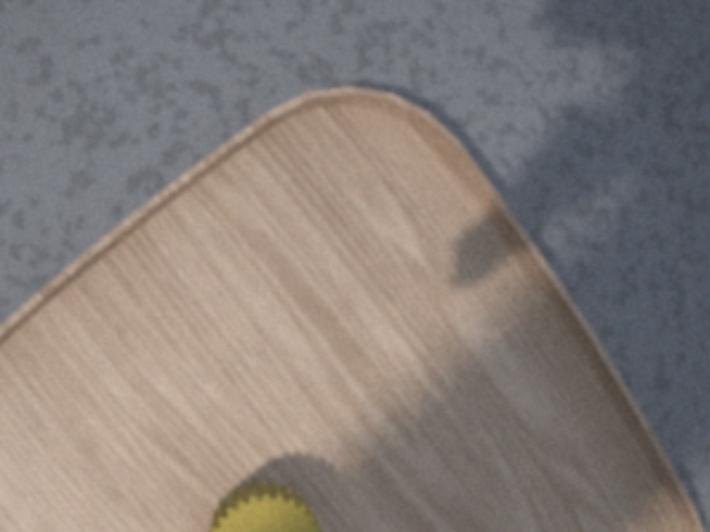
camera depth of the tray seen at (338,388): 9.1 inches
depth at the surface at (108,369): 8.5 inches
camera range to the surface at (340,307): 9.2 inches
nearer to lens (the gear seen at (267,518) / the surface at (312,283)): the gear seen at (267,518)
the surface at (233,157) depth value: 9.2 inches
